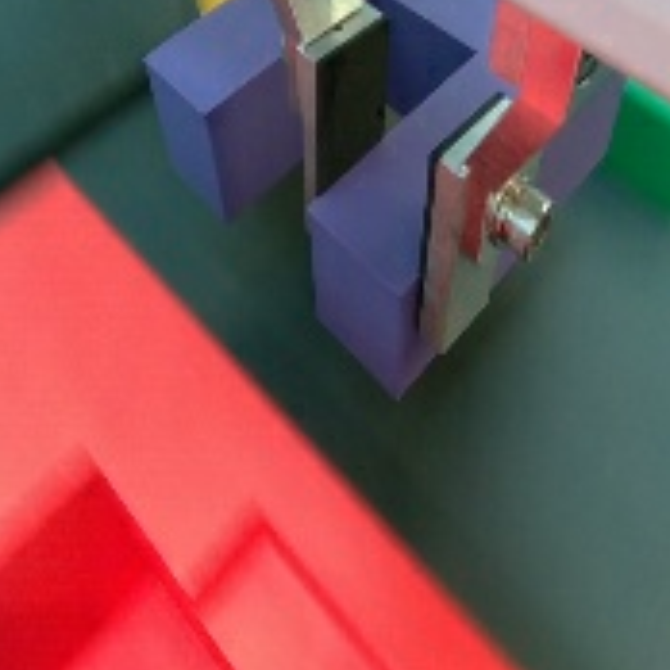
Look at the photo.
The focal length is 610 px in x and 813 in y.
Along the viewing direction, how far away is pixel 290,479?

4.5 inches

Let me know the depth of pixel 125,363.

5.1 inches

Taking 13 inches as the threshold, is pixel 579,556 beyond it from the camera? True or false?

false

